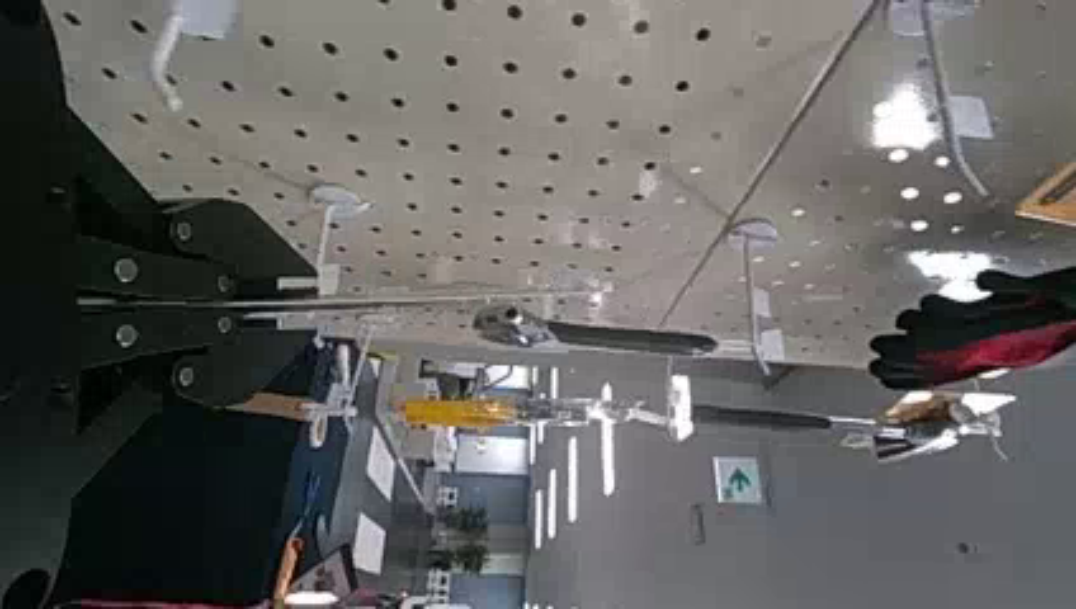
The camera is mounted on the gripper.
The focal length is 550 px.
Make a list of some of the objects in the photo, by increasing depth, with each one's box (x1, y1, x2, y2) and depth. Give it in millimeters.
1. black and red glove: [870, 269, 1076, 388]; 341 mm
2. white pegboard hook: [728, 218, 779, 376]; 380 mm
3. green potted plant: [454, 543, 490, 573]; 5239 mm
4. green potted plant: [439, 508, 487, 538]; 5367 mm

